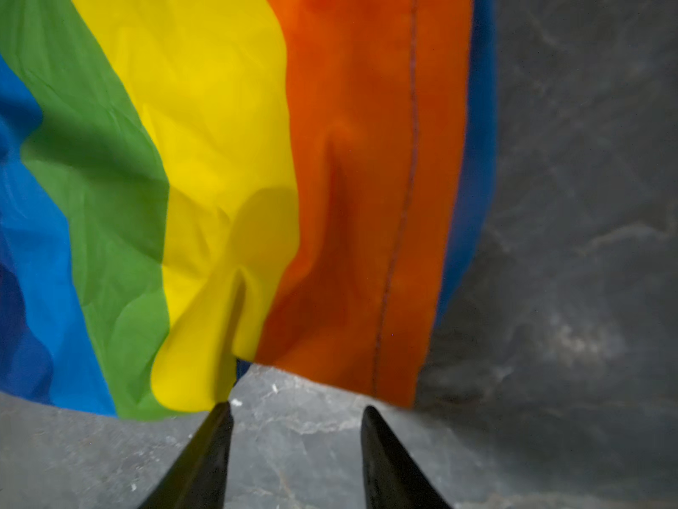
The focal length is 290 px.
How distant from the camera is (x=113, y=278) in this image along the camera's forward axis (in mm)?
124

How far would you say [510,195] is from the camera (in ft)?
0.259

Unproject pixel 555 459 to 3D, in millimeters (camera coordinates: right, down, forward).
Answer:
(60, 54, 91)

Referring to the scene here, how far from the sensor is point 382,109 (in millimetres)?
81

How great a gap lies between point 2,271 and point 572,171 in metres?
0.320

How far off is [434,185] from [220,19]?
84mm

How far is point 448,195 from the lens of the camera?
8.2 centimetres

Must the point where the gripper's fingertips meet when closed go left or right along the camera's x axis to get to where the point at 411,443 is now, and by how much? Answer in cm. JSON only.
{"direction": "right", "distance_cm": 4.0}

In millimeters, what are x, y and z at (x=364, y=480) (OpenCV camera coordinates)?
(7, 66, 91)

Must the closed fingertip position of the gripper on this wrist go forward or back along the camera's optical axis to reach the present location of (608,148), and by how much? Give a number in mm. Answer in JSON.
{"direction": "back", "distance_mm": 22}

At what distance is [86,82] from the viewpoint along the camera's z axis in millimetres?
109

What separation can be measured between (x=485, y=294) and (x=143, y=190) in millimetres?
132

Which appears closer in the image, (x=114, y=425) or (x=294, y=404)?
(x=294, y=404)

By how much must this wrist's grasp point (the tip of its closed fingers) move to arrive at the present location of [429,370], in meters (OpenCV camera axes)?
(0.043, -0.015, 0.004)

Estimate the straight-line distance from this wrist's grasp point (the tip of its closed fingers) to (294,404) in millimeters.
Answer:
29

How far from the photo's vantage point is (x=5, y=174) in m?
0.134

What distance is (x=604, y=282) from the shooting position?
7.7cm

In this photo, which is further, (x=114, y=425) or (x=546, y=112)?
(x=114, y=425)

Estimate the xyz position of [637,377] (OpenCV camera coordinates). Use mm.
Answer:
(71, 28, 80)

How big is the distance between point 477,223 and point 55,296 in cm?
22.1

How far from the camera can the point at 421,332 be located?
9.3cm

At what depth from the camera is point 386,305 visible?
92mm

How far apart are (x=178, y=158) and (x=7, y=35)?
125 mm

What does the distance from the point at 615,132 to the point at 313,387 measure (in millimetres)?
111

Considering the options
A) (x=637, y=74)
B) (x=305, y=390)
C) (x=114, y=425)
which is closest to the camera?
(x=637, y=74)

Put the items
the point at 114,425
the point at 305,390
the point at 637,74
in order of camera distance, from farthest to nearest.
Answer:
the point at 114,425, the point at 305,390, the point at 637,74

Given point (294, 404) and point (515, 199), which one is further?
point (294, 404)
